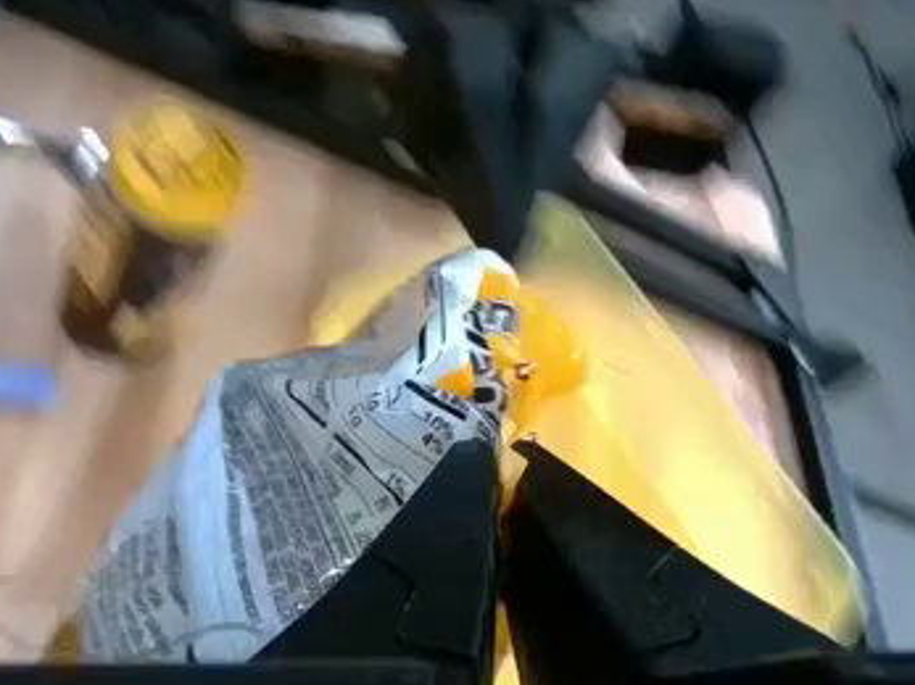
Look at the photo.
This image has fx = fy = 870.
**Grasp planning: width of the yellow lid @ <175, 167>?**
roughly 4.4 cm

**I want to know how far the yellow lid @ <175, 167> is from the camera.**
Depth: 28.9 cm.

